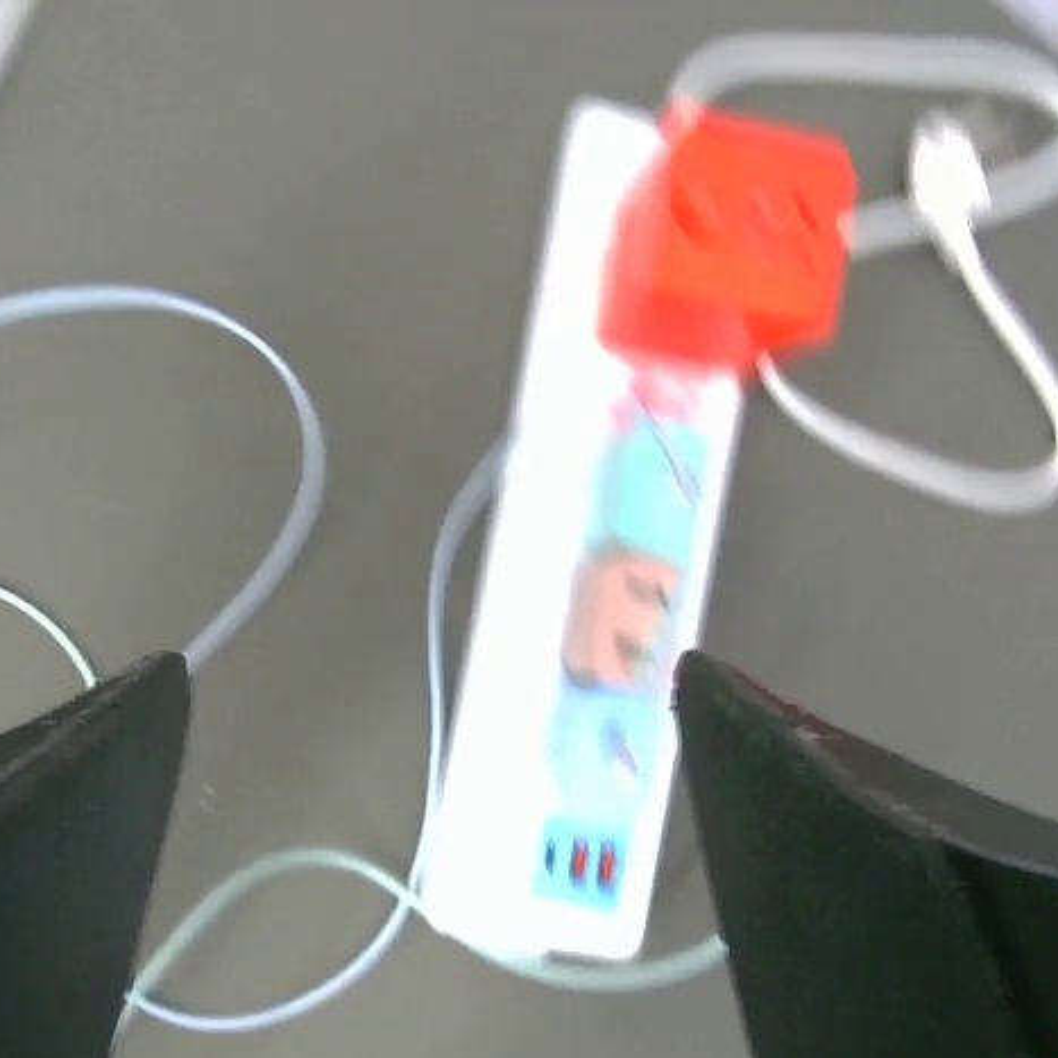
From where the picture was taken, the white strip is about 306 mm away.
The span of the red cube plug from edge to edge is 77 mm.
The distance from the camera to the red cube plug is 262 mm.
